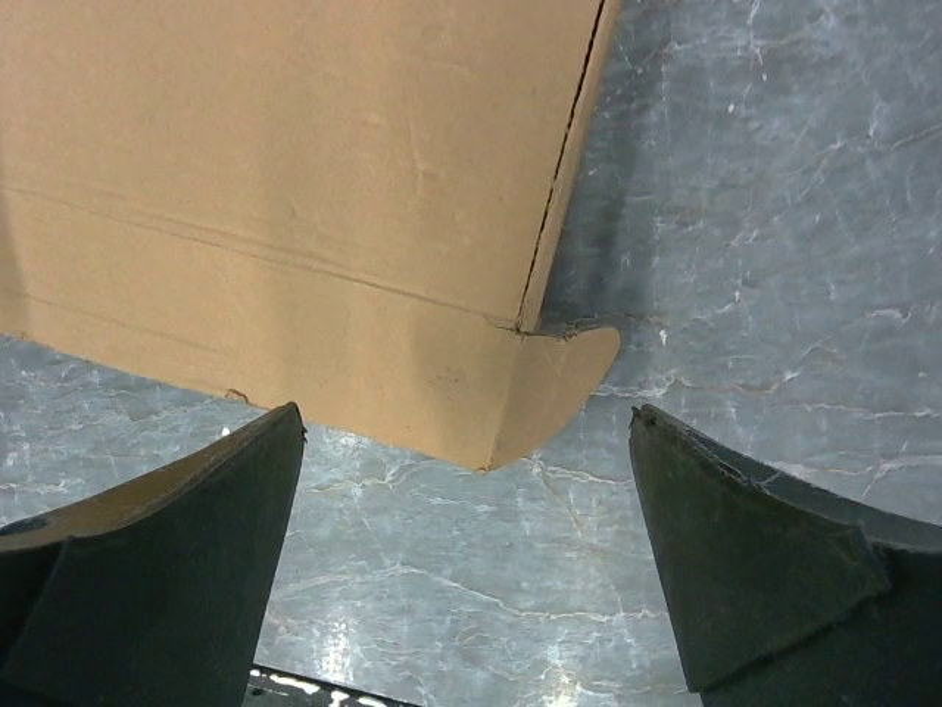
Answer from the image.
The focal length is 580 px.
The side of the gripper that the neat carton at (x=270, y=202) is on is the left.
